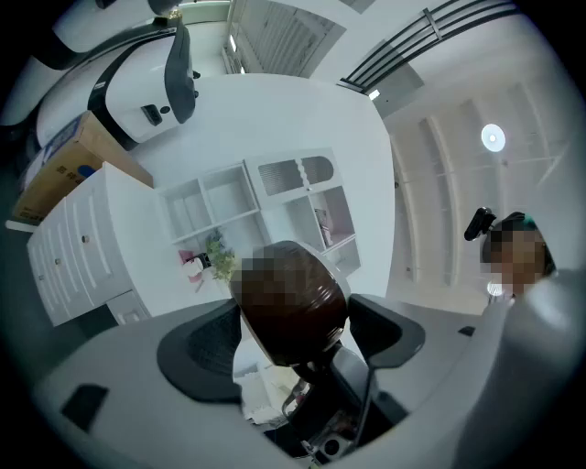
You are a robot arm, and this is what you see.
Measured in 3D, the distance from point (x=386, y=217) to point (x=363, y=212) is 571 mm.
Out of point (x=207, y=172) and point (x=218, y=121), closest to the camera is point (x=207, y=172).
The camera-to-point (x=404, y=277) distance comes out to 4490 mm.
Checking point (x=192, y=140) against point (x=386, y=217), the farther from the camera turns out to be point (x=386, y=217).
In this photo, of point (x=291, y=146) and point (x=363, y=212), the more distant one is point (x=363, y=212).
